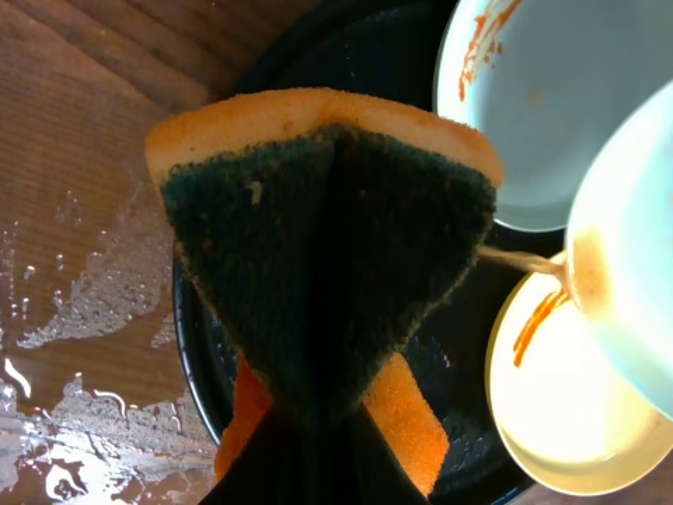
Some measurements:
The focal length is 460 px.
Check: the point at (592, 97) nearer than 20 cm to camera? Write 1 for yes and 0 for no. 0
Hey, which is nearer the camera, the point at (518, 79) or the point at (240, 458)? The point at (240, 458)
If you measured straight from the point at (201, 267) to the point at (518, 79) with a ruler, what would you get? 27.5 cm
